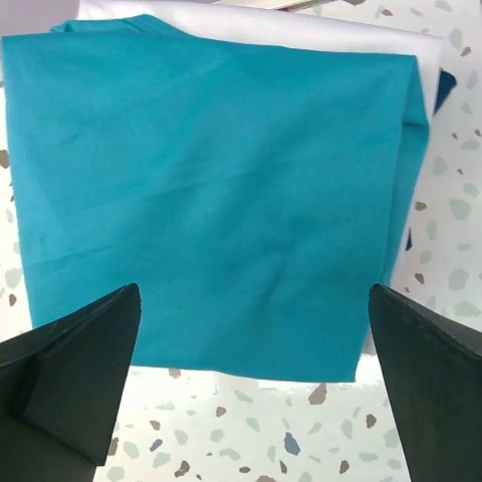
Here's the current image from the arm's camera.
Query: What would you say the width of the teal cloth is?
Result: 22.7 centimeters
